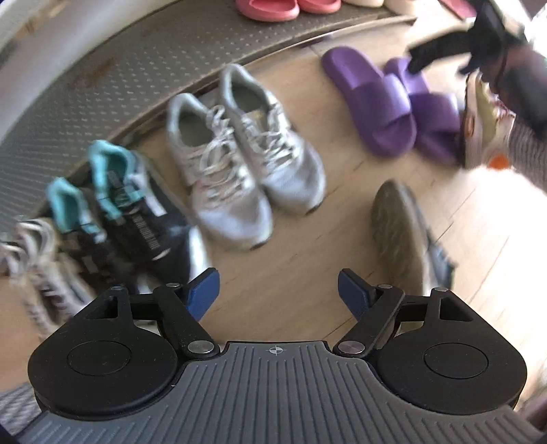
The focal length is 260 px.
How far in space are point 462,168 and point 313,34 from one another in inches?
15.57

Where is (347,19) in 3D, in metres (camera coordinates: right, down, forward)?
(0.144, -0.407, 0.403)

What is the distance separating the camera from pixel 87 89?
1.139 feet

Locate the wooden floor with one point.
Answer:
(301, 273)

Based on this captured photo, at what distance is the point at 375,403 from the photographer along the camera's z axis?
4.1 centimetres

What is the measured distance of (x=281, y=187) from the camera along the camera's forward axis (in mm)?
344

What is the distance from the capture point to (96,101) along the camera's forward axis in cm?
34.4

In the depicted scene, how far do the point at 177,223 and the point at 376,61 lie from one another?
1.646 feet

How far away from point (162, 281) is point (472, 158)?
1.774 feet

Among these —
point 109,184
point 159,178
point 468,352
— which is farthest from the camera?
point 159,178

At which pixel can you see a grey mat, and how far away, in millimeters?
[120, 74], 355 millimeters

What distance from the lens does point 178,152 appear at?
31.6 cm

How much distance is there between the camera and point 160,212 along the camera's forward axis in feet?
1.010

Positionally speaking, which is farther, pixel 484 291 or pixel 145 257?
pixel 484 291

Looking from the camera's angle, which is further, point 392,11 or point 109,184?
point 392,11

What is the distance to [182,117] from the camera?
324 millimetres

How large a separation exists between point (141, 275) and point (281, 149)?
0.261 m

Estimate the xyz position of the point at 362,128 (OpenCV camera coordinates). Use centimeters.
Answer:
(13.7, -14.3, 38.8)

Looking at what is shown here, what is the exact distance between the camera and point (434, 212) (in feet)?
1.300
